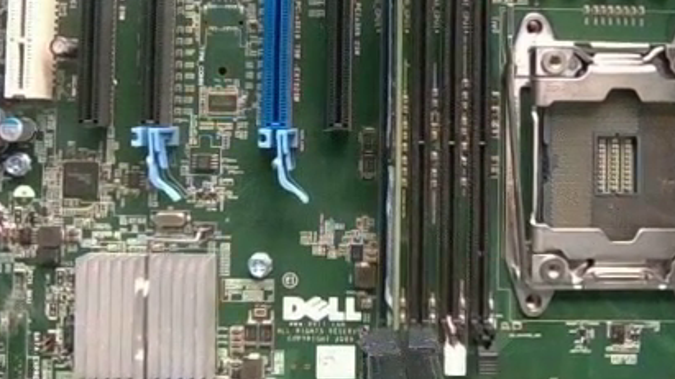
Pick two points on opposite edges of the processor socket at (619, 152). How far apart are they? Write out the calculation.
True span ≈ 8.3 cm
Edge pixels: (619, 45), (619, 289)
Apparent span = 289 - 45 = 244 px
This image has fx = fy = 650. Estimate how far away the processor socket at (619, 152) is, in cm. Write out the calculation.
Distance from the camera = focal length · true span / apparent span = 650 · 8.3 / 244 = 22.1 cm
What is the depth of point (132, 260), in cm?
21.0
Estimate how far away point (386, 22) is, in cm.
22.4
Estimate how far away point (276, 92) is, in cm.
21.7
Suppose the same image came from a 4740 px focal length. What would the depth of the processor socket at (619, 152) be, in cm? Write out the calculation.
Distance from the camera = focal length · true span / apparent span = 4740 · 8.3 / 244 = 161.2 cm
